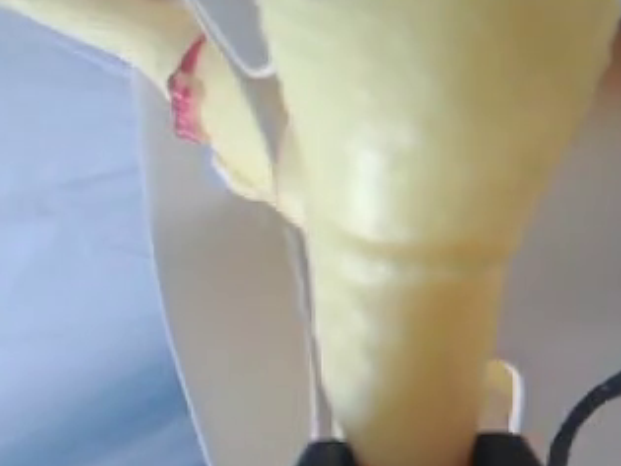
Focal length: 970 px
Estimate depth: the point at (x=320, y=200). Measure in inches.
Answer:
Roughly 4.1 inches
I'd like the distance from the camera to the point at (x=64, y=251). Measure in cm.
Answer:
Roughly 63.0 centimeters
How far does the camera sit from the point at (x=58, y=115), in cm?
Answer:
Roughly 57.4 centimeters
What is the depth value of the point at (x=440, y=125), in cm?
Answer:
Roughly 9.1 centimeters
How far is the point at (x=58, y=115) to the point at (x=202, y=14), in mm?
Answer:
Roughly 347 millimeters
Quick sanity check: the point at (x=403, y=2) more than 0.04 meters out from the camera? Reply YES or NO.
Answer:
YES
